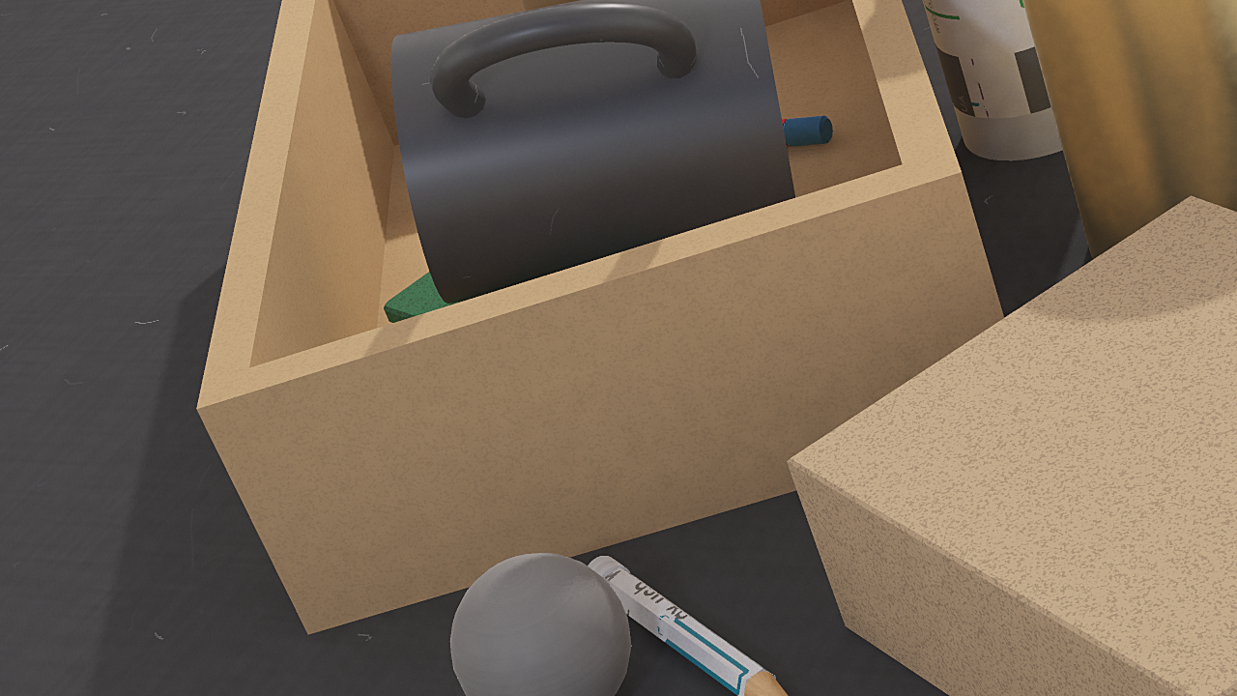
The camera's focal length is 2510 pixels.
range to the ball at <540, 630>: 574mm
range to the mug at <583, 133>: 659mm
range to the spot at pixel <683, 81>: 658mm
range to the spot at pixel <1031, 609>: 502mm
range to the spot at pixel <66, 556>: 747mm
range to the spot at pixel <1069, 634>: 493mm
